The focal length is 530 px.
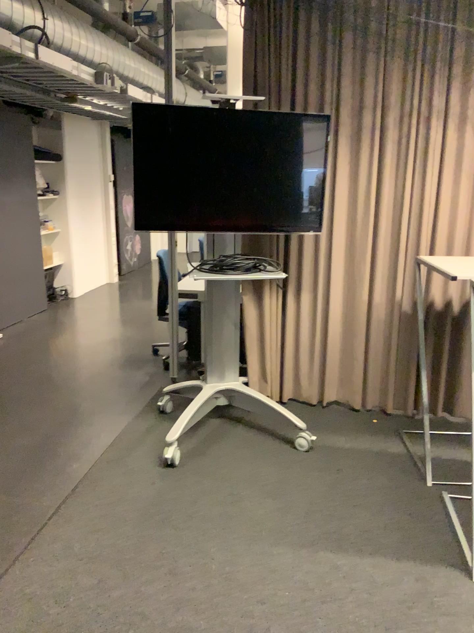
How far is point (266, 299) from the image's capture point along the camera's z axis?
3.45 metres

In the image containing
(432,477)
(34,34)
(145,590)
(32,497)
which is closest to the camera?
(145,590)

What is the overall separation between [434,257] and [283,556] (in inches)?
67.5

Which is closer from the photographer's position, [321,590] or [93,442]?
[321,590]

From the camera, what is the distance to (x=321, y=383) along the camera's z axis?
358 centimetres

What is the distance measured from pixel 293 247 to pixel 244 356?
0.80m

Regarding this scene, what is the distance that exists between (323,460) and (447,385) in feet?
3.40

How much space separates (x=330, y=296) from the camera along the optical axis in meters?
3.41

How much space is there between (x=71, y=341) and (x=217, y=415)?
210 cm

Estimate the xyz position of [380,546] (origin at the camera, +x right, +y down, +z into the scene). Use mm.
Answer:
(613, 1006, 2234)

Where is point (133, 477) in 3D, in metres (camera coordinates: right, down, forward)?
(-0.53, 0.87, 2.72)

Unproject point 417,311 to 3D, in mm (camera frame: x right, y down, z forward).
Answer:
(1037, 12, 3006)

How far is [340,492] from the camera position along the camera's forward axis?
2623mm

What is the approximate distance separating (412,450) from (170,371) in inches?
63.2

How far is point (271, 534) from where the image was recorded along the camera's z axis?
2.31 meters

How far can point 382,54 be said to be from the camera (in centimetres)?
298

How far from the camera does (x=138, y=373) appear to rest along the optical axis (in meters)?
4.20

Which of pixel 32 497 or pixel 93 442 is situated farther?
pixel 93 442

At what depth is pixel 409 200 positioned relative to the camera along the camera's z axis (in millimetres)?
3201

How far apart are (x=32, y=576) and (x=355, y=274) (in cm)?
240

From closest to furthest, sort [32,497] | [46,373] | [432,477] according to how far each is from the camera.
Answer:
1. [32,497]
2. [432,477]
3. [46,373]

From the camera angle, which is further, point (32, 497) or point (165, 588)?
point (32, 497)

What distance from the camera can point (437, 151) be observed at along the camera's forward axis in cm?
307
